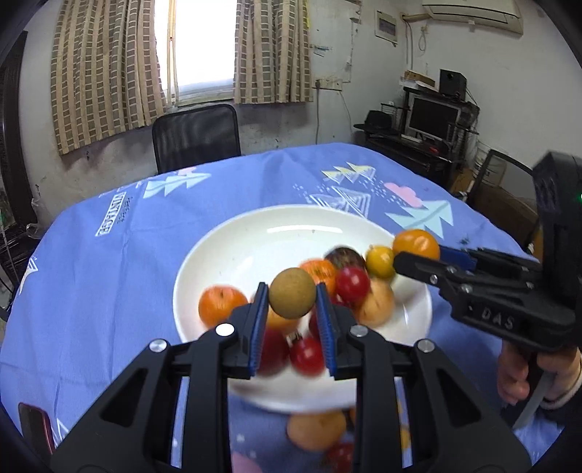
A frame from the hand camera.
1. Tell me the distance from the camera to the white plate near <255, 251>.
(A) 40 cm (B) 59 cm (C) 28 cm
C
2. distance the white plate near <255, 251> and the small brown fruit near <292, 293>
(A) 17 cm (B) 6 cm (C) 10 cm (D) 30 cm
A
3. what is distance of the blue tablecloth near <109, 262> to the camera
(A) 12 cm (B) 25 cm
B
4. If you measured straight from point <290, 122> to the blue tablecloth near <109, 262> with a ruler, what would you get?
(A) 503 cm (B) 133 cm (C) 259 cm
B
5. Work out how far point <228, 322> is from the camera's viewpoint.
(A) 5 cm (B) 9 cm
B
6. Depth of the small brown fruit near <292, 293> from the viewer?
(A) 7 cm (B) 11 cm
B
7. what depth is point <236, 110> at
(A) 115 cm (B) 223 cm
A
